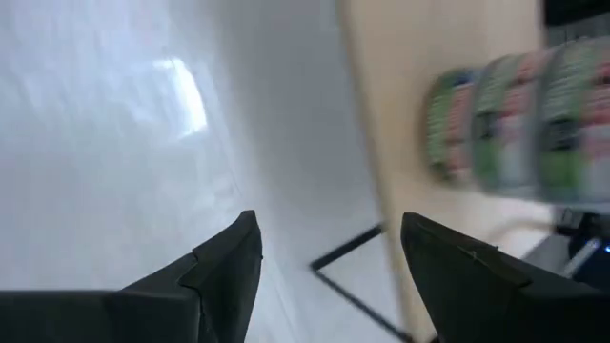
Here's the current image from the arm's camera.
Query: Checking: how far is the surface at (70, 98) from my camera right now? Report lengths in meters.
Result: 0.222m
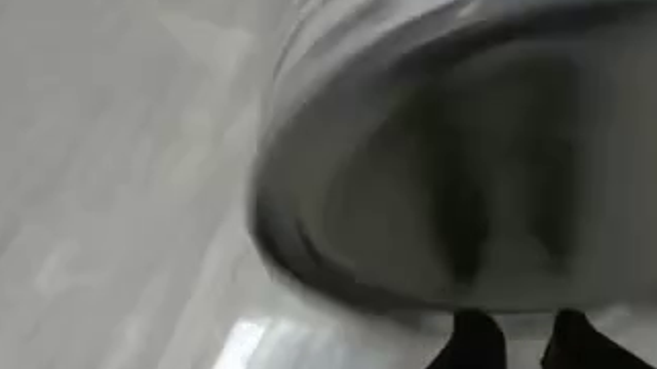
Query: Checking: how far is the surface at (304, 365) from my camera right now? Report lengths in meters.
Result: 0.124m
